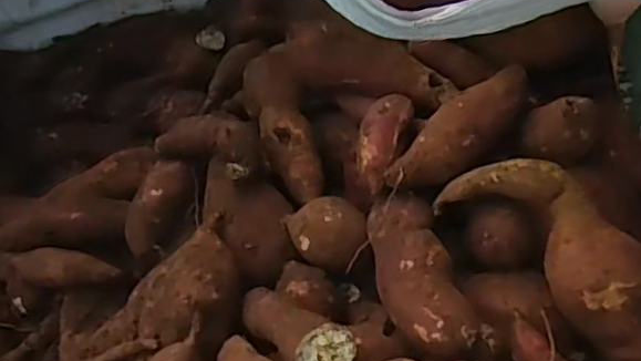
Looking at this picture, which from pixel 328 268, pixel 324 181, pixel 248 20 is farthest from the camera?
pixel 248 20

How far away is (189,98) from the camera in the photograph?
79.5 cm

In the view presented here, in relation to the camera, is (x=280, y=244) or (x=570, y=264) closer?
(x=570, y=264)

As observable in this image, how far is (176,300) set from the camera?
50.5 cm

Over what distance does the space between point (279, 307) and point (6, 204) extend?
518 mm

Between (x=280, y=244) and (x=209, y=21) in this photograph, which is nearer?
(x=280, y=244)

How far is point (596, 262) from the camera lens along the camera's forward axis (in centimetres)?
50.2

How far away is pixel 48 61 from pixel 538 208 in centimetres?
71.9

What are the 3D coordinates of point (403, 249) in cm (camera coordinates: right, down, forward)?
(6.8, 5.7, 52.9)

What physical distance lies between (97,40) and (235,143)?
18.28 inches

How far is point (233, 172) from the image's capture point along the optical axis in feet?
1.89

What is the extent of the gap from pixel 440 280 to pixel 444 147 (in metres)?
0.11

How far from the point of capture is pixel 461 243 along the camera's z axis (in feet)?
1.95

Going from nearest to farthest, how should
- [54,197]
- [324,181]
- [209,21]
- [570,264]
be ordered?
[570,264] < [324,181] < [54,197] < [209,21]

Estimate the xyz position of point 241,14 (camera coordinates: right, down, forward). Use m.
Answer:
(-0.100, -0.211, 0.815)

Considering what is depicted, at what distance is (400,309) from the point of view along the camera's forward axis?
51.0cm

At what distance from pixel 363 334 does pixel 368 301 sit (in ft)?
0.10

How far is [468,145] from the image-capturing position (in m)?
0.55

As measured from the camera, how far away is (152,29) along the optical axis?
944 millimetres

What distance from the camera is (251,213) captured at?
1.938 ft

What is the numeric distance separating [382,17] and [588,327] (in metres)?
0.31

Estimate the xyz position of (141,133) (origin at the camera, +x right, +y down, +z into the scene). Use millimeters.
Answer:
(-223, -58, 798)

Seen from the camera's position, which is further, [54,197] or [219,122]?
[54,197]
